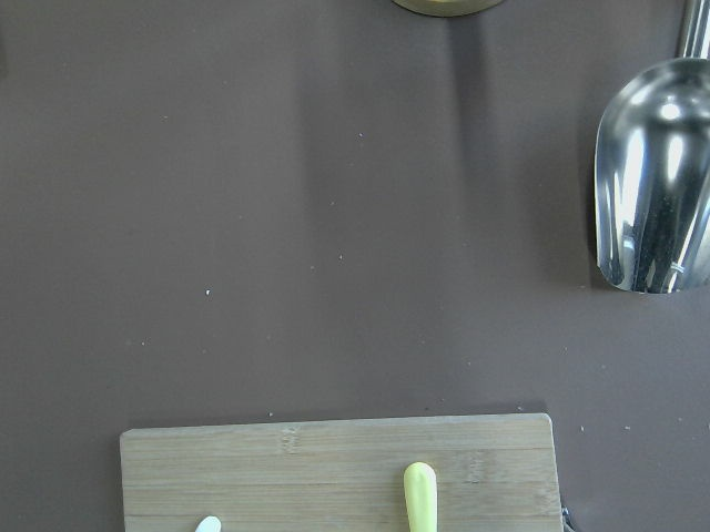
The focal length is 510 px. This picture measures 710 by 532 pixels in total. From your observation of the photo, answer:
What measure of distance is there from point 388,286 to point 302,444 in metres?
0.13

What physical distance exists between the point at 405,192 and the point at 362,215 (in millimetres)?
37

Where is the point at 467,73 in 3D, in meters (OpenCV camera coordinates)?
(0.083, -0.143, 0.384)

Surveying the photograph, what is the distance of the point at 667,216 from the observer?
0.33 meters

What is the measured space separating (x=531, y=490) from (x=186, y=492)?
25.4 cm

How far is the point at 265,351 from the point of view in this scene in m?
0.40

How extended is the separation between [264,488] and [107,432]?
0.493 ft

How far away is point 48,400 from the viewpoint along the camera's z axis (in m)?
0.44

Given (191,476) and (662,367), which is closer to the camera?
(662,367)

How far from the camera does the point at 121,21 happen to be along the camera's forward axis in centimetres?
44.9

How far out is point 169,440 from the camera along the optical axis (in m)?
0.40

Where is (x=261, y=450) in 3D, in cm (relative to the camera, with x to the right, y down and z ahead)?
(-7.1, 13.9, 38.4)

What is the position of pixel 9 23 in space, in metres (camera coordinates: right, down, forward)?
(-0.323, -0.224, 0.474)

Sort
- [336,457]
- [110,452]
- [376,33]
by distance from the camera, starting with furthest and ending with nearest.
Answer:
[110,452] > [376,33] > [336,457]

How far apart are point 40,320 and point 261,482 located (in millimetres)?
244

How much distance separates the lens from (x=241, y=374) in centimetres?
40.7

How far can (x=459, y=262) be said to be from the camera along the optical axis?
0.38 metres

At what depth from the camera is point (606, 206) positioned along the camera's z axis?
33.4 centimetres

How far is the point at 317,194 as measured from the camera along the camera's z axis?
1.322 ft

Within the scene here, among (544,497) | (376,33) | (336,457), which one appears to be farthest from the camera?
(376,33)

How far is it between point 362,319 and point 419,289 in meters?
0.05

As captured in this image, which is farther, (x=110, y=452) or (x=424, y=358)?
(x=110, y=452)
